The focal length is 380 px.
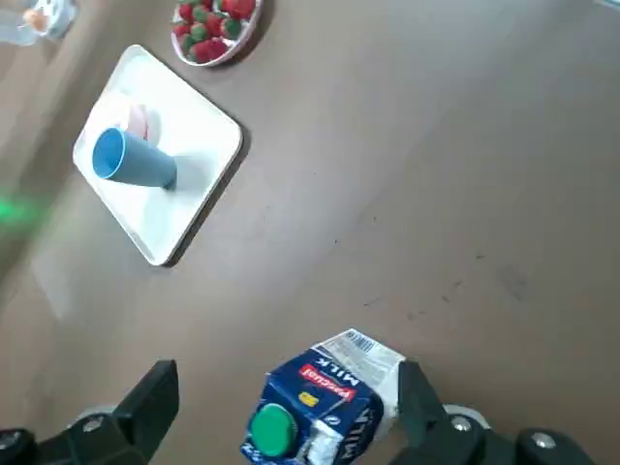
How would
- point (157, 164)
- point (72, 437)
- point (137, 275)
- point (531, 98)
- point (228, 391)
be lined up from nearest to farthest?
1. point (72, 437)
2. point (531, 98)
3. point (228, 391)
4. point (157, 164)
5. point (137, 275)

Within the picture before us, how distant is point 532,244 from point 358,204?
7.46 inches

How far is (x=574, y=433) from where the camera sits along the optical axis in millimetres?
331

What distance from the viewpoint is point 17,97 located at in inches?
36.28

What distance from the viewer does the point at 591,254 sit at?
34.2cm

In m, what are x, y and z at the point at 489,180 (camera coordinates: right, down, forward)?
(0.187, -0.056, 0.390)

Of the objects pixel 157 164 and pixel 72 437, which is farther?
pixel 157 164

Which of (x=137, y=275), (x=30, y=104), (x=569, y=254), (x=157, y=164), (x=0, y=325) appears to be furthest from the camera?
(x=30, y=104)

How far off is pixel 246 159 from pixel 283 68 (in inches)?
5.57

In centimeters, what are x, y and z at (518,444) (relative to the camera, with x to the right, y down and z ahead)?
(5.2, 5.3, 9.4)

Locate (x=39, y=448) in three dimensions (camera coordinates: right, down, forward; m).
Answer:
(-0.072, 0.057, 0.099)

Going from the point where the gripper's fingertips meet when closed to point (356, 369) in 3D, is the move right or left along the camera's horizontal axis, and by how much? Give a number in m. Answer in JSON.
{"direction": "right", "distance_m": 0.052}

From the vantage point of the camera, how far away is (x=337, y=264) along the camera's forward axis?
46.2cm

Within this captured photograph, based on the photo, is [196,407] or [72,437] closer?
[72,437]

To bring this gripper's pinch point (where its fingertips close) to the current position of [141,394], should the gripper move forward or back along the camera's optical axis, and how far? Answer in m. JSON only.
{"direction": "back", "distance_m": 0.040}

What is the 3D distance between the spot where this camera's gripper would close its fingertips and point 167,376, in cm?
4.9

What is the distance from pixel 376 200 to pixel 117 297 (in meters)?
0.49

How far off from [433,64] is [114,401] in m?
0.70

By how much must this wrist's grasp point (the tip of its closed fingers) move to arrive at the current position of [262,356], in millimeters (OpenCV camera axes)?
(-57, 107, 341)

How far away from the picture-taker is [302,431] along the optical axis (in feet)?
0.84

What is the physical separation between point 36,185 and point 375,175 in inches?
30.87

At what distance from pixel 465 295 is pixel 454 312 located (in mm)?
21

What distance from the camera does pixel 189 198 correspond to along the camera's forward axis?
59.1cm

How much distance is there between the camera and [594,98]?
1.166 ft

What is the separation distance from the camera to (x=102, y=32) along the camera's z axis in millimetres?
778

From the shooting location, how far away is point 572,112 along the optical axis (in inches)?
14.26

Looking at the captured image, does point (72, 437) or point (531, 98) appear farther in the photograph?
point (531, 98)
